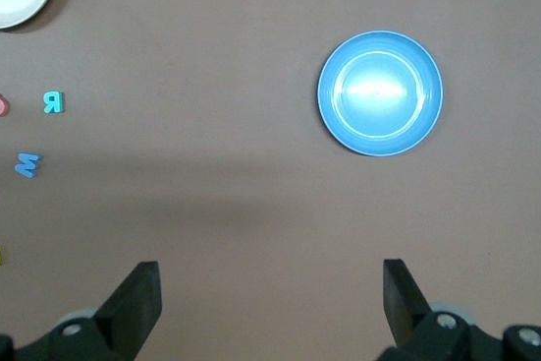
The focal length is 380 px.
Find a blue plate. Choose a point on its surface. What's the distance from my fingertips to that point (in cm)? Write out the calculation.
Where the fingertips would meet: at (272, 265), depth ≈ 16.4 cm
Blue plate: at (379, 88), depth ≈ 61.4 cm
Ahead = object depth - fingertip depth = 61.4 - 16.4 = 45.0 cm
Right of the fingertips ≈ 14.3 cm
Down from the fingertips ≈ -12.2 cm
Distance = sqrt(ahead^2 + right^2 + down^2) = sqrt(45.0^2 + 14.3^2 + (-12.2)^2) = 48.8 cm
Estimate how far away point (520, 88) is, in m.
0.619
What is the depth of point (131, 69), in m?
0.617
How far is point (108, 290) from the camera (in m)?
0.627
